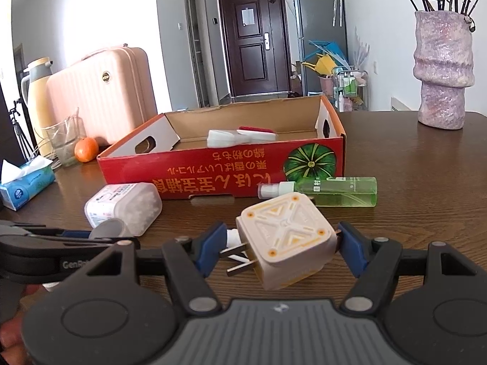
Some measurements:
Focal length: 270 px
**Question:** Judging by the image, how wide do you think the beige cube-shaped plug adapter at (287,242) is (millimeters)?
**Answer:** about 39 mm

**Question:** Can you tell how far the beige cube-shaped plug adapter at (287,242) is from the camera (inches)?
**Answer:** about 4.5 in

